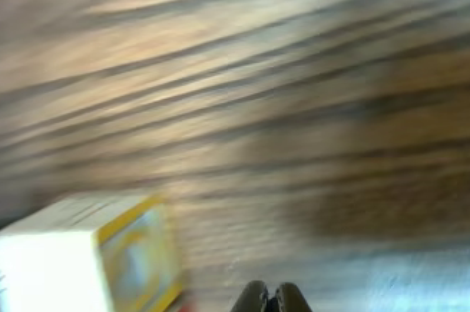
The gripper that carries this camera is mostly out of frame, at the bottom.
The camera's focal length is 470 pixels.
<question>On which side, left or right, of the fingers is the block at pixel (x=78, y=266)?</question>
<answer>Left.</answer>
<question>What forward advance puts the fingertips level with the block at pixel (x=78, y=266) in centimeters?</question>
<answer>Around 0.6 cm.</answer>
